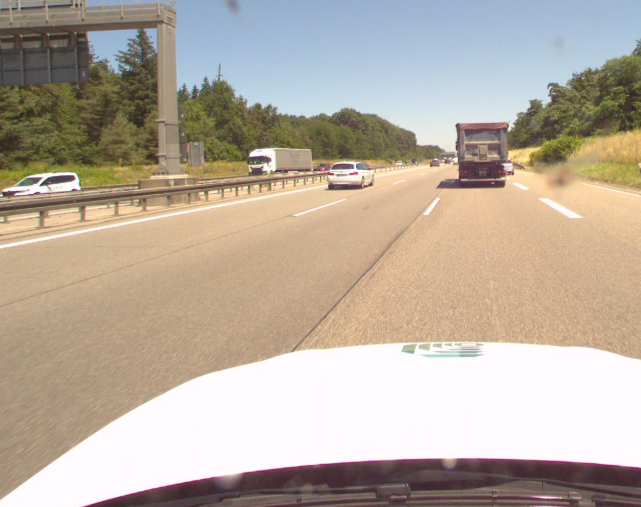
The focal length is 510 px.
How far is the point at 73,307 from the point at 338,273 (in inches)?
117

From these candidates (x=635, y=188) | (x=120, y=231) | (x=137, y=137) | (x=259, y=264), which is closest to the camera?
(x=259, y=264)

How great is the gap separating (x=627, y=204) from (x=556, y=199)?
2.96 metres

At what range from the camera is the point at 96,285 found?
301 inches

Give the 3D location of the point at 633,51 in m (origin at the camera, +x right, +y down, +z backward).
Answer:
(43.96, -27.27, -60.33)

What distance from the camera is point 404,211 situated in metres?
15.0

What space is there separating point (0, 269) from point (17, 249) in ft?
6.57

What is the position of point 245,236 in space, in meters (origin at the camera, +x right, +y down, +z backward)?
(-1.45, -0.41, -11.55)

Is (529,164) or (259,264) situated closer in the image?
(259,264)

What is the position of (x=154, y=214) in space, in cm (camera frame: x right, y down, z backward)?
(-491, -134, -1747)

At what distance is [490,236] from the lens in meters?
9.56

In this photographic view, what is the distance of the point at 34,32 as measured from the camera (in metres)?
22.2

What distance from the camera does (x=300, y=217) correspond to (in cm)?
1464

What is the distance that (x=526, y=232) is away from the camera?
9.85 m

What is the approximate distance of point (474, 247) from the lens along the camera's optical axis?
8480 mm

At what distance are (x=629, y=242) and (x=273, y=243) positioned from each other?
657cm

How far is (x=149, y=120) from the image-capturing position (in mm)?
80590

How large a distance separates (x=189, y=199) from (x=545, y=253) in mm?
15841

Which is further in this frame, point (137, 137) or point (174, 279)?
point (137, 137)

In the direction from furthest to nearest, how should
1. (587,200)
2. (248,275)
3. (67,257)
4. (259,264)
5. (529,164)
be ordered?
(529,164), (587,200), (67,257), (259,264), (248,275)

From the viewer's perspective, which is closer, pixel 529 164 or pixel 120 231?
pixel 120 231

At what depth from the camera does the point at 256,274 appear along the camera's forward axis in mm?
7477

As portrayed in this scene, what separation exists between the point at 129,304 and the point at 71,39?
20.2 meters
